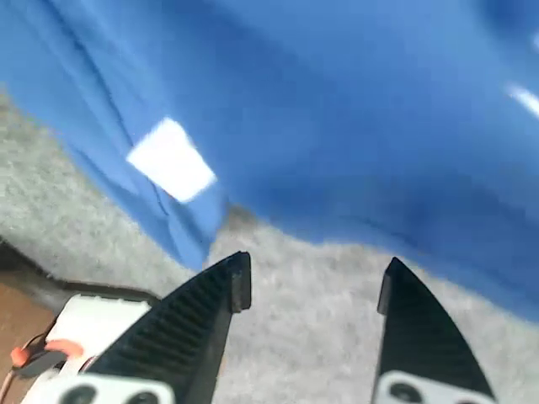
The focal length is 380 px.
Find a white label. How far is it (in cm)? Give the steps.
Location: (171, 160)
Endpoints: (146, 135), (202, 191)
Apparent size = √((202 − 146)² + (191 − 135)²) = 79 px
Physical size ≈ 3.2 cm
Distance = focal length × physical size ÷ apparent size = 380 × 3.2 ÷ 79 = 15.4 cm
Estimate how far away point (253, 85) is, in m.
0.128
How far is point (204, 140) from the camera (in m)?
0.146
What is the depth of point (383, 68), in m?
0.118
